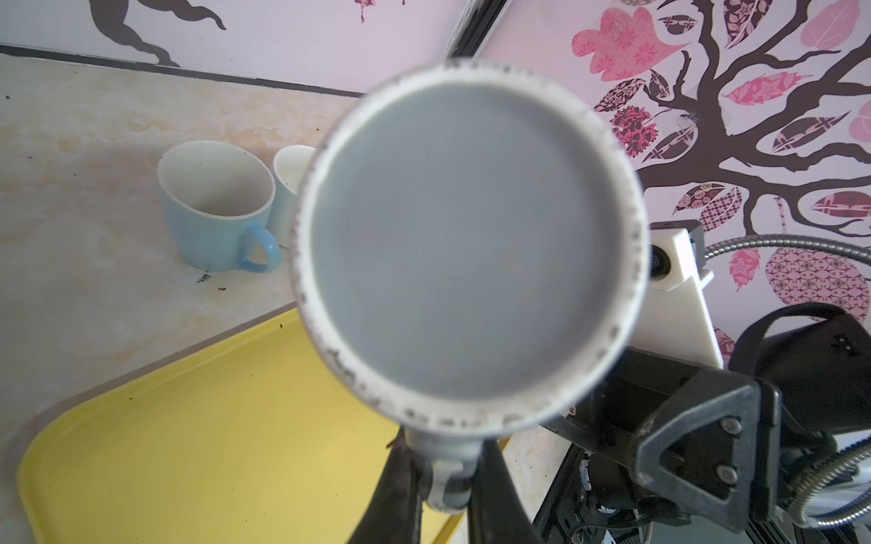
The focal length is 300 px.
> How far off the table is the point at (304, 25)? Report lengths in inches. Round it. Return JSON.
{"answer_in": 3}
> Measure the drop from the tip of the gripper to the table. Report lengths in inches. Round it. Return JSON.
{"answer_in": 10}
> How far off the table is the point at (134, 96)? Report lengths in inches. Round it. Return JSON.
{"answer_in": 0}
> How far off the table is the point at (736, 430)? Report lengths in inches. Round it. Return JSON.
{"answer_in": 11}
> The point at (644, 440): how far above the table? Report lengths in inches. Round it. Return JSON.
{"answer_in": 10}
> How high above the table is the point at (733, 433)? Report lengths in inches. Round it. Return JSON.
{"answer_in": 11}
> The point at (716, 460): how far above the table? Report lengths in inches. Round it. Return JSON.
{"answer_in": 11}
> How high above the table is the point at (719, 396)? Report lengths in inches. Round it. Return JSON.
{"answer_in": 11}
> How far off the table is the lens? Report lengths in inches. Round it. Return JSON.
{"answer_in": 13}
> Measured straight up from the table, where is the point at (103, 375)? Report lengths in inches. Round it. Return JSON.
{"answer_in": 0}
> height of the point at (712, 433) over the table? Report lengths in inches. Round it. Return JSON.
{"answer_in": 11}
